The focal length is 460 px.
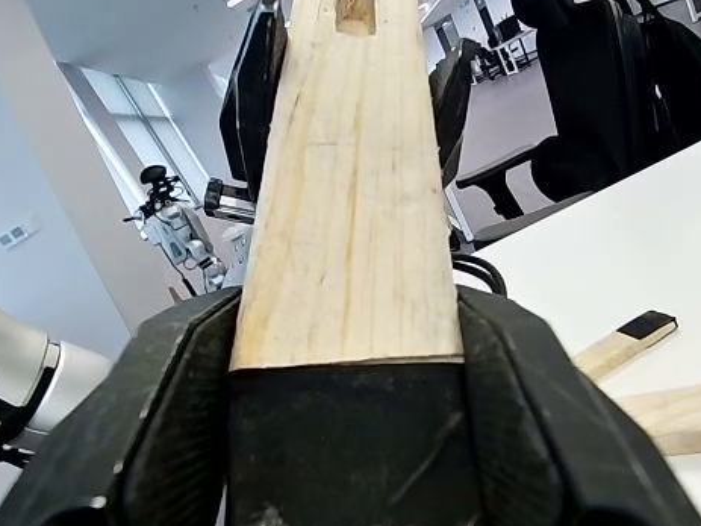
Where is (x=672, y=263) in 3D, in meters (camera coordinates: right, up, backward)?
(0.311, 0.000, -0.444)

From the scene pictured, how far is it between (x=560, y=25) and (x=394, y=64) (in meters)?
1.003

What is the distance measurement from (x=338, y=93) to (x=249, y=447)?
8.3cm

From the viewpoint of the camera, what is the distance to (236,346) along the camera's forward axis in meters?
0.078

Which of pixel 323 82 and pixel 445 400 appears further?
pixel 323 82

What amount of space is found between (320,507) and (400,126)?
0.268 ft

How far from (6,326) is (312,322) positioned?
29.4 centimetres

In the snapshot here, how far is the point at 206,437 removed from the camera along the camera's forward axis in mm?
70

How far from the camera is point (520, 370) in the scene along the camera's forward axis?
0.204 ft

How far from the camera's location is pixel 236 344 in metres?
0.078

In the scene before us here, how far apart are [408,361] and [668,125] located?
3.452 feet

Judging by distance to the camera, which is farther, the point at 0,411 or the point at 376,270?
the point at 0,411

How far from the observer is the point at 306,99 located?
11.1cm

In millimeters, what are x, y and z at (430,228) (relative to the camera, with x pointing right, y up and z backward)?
(16, 7, -92)

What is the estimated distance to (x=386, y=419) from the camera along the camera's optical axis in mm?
73

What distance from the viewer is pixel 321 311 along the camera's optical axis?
3.17 inches

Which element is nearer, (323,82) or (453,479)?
(453,479)

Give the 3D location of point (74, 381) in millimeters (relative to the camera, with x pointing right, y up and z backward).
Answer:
(-183, -79, -305)

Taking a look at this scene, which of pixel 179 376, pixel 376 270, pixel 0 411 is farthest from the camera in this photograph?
pixel 0 411

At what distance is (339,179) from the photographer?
0.099m

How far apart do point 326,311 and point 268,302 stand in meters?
0.010

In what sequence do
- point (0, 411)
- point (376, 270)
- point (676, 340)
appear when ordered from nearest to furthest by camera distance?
point (376, 270)
point (0, 411)
point (676, 340)

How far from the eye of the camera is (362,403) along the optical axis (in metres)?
0.074
